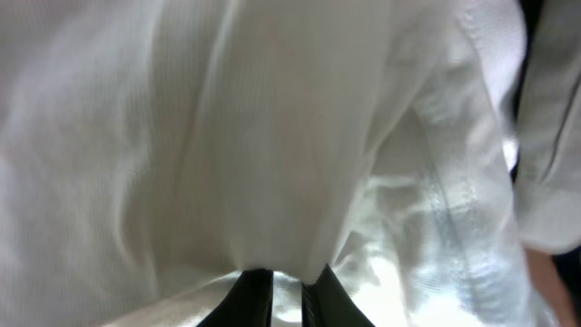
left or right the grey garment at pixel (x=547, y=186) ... right
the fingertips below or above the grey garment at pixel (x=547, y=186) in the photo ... below
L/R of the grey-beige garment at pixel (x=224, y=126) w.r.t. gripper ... left
